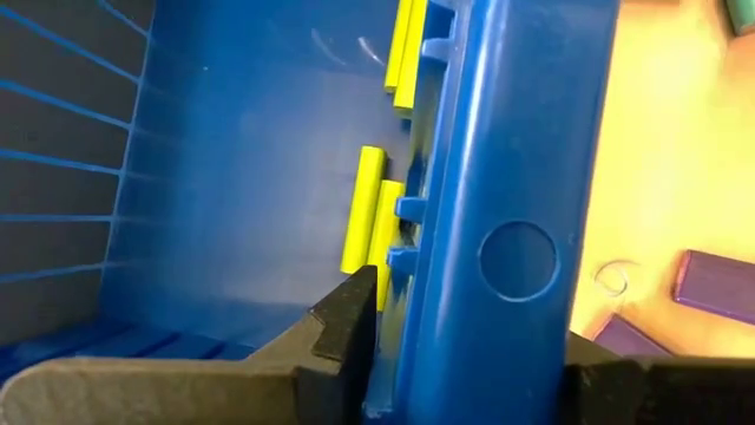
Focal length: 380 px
(1) If someone looks at a mirrored copy of this photo, which side, right or left, should they search for the purple block located at 714,288?
Solution: Left.
(2) Sweeping your gaze down the frame from its upper edge, which would you notice first, the lime-yellow block located at 373,154 or the purple block located at 714,288?
Solution: The lime-yellow block.
(3) Does nudging the lime-yellow block located at 373,154 on its right side, as the camera sees it, move it farther or closer, relative to the purple block located at 714,288?
Solution: Farther.
